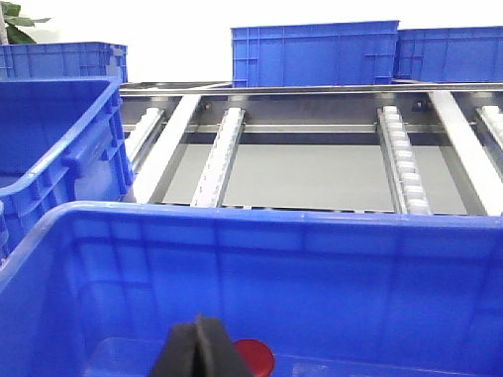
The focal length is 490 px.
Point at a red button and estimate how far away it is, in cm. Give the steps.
Position in the image: (254, 352)
Endpoints: (246, 339), (270, 373)
Apparent span = √((270 - 246)² + (373 - 339)²) = 42 px
Real span ≈ 3.2 cm
Distance from the camera = focal length × real span / apparent span = 490 × 3.2 / 42 = 37.3 cm
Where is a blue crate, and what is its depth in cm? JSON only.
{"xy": [378, 310], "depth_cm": 41.0}
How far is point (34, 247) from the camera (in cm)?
37.7
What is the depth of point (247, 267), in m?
0.412
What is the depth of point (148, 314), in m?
0.472
